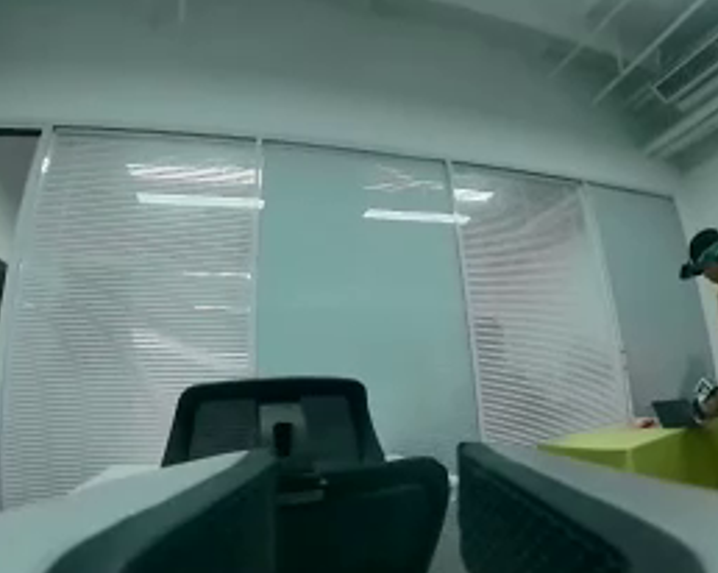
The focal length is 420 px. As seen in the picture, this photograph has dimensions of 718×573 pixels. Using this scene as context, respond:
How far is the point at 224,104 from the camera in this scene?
1.96 m

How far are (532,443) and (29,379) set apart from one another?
2346 mm

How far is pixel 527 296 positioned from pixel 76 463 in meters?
2.29

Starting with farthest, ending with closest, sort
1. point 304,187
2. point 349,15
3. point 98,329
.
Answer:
1. point 349,15
2. point 304,187
3. point 98,329

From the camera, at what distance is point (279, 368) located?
1.79 meters

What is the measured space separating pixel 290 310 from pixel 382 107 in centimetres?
124.6

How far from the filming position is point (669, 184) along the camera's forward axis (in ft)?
9.14

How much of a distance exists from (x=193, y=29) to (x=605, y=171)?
2.79 meters

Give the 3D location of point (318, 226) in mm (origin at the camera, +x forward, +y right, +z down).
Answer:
(1975, -192, -285)

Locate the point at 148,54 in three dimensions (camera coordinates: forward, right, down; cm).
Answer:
(189.9, -112.8, -122.8)

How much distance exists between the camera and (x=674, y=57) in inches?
95.40

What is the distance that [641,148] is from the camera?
278.5cm

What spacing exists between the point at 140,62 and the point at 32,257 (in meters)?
1.14

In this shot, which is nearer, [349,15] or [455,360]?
[455,360]

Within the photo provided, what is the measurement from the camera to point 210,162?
1896mm

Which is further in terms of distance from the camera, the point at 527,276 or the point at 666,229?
the point at 666,229

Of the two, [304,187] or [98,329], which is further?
[304,187]

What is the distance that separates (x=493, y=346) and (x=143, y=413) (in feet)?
5.42

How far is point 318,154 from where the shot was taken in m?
2.06

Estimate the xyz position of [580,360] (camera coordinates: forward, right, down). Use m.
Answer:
(2.195, 1.236, 0.427)

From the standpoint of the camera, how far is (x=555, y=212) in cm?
239.4

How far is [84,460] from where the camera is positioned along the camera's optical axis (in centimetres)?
148.7

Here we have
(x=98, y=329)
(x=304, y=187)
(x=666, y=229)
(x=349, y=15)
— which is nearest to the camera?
(x=98, y=329)
